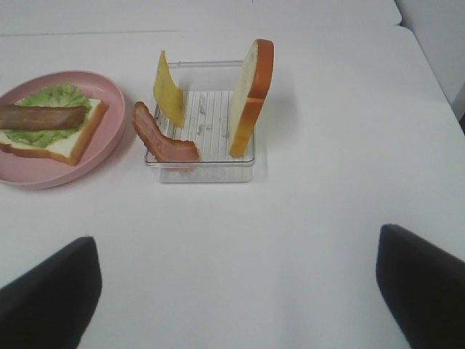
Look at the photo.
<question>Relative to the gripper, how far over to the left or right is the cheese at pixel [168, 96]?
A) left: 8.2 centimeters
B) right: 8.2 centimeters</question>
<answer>A</answer>
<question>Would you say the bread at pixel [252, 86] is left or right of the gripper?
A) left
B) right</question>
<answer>B</answer>
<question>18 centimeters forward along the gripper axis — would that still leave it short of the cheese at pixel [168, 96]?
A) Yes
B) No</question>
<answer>A</answer>
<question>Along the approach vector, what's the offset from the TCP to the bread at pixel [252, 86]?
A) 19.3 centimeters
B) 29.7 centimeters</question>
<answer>B</answer>
